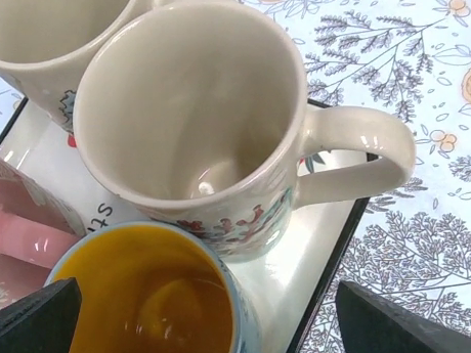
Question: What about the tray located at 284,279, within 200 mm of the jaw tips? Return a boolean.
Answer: true

